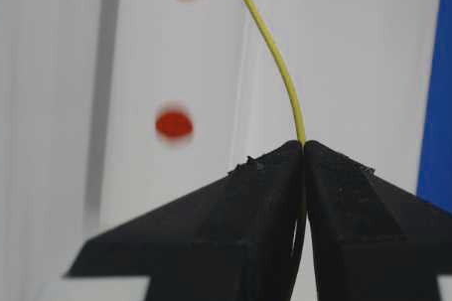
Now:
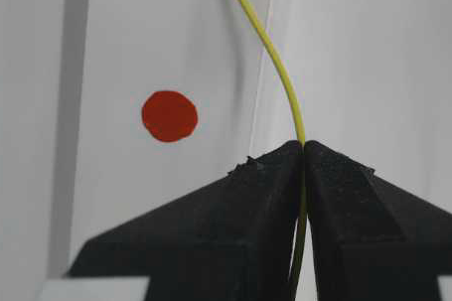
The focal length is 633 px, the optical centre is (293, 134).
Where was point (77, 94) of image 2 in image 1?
out of view
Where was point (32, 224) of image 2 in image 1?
[80, 85]
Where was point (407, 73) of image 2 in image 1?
out of view
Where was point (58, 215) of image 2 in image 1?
[100, 77]
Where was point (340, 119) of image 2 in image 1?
[313, 0]
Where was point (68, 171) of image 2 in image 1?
[109, 41]
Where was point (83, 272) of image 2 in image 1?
on the gripper
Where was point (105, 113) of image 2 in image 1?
out of view
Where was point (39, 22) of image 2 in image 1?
out of view
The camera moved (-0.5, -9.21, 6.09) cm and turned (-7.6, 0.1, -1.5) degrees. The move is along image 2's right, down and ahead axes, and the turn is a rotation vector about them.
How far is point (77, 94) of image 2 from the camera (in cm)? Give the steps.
Same point in image 1: out of view, so can't triangulate
Depth ≈ 19.8 cm
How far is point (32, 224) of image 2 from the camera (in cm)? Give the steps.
Same point in image 1: (80, 85)
Lens distortion: small
Without the rotation = (80, 85) rotated by (7.6, -0.1, 1.5) degrees = (77, -7)
Disparity in y = -7 - 224 = -231 px
Pixels from centre = -7 - 134 = -141 px
Depth = (focal length × move down - pixels from centre × move ahead) / disparity = (633 × (-9.21) - (-141) × 6.09) / (-231) = (-5829.93 - (-858.69)) / (-231) = -4971.24 / (-231) = 21.5 cm
